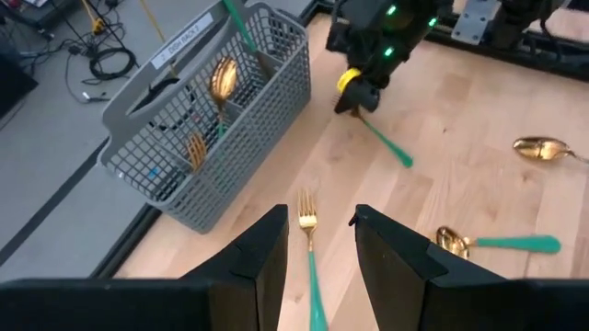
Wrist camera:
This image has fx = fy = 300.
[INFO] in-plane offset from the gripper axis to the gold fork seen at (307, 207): 0.5 cm to the right and 15.3 cm down
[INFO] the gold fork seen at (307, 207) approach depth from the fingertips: 30.5 cm
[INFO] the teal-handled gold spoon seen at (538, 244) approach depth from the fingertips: 23.5 cm
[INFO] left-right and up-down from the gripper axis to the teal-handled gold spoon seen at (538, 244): 30.7 cm to the right and 17.1 cm down
